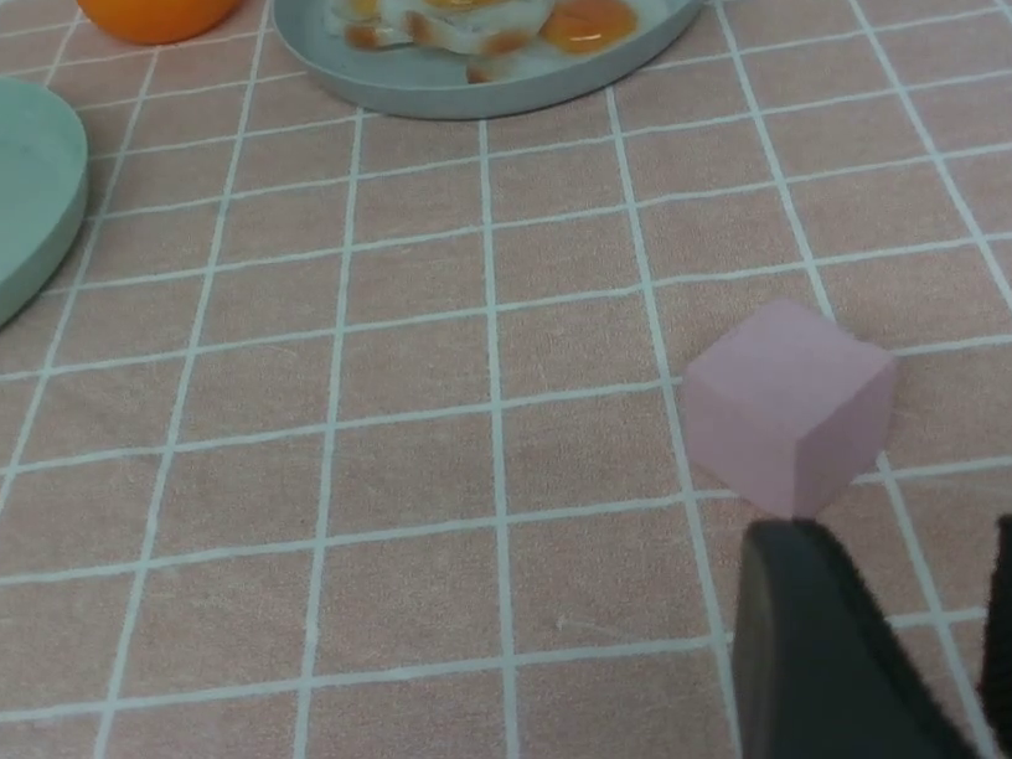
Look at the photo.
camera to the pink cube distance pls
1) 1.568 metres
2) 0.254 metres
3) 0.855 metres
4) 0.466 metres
2
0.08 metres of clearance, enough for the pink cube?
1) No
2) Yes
2
